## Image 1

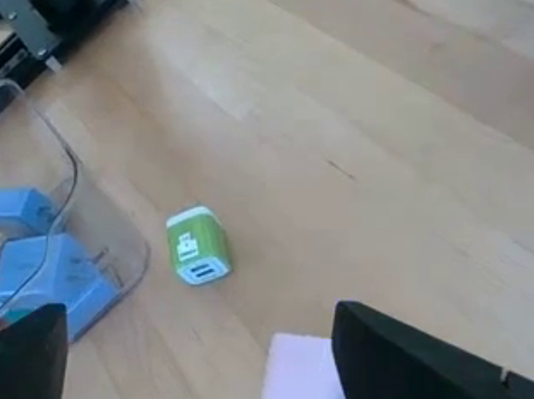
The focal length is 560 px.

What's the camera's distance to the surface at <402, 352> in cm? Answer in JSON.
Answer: {"estimate_cm": 8.6}
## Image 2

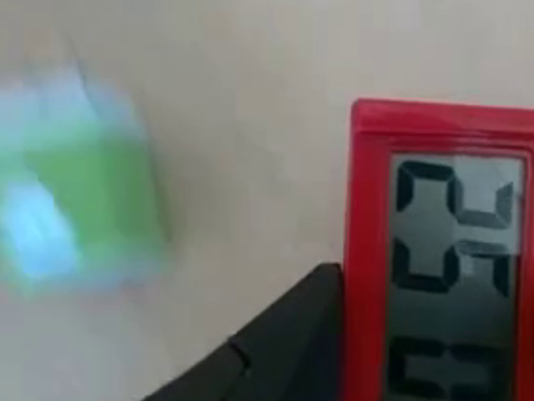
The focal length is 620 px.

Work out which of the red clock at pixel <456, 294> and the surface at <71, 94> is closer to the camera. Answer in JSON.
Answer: {"estimate": "red clock at pixel <456, 294>"}
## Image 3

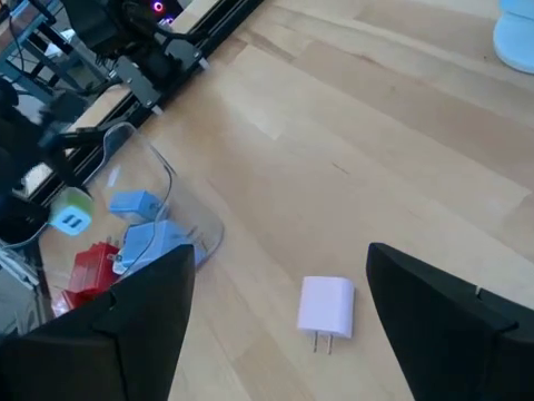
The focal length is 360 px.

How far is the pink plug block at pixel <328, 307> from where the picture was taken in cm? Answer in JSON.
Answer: {"estimate_cm": 29.3}
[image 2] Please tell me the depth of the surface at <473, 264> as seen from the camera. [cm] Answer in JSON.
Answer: {"estimate_cm": 9.4}
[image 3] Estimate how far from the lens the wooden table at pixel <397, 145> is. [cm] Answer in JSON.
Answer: {"estimate_cm": 36.0}
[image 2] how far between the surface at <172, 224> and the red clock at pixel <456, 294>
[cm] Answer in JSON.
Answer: {"estimate_cm": 9.3}
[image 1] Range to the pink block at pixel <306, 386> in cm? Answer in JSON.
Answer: {"estimate_cm": 29.3}
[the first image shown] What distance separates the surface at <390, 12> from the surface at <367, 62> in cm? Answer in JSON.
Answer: {"estimate_cm": 4.5}
